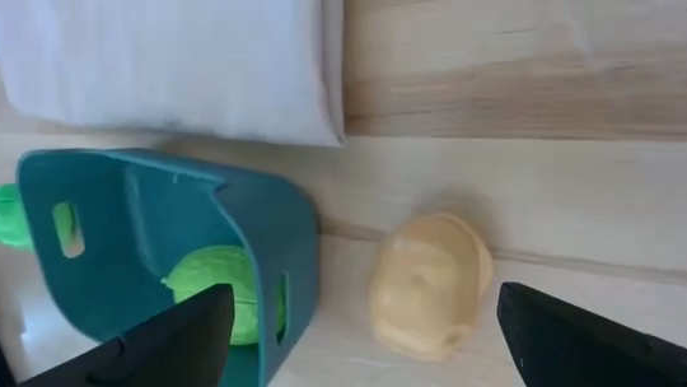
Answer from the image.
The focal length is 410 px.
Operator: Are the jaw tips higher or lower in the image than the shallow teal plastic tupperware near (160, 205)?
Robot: Lower.
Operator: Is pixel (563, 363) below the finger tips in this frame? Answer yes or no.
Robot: Yes.
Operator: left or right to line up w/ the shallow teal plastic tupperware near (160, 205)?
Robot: Left.
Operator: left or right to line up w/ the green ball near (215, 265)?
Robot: Left.
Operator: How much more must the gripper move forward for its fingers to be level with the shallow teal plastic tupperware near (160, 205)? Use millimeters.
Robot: 148 mm.
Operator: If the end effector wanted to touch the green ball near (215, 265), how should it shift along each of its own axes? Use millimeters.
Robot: Left: 67 mm; down: 27 mm; forward: 84 mm.
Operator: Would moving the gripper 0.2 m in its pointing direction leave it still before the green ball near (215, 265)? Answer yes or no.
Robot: No.
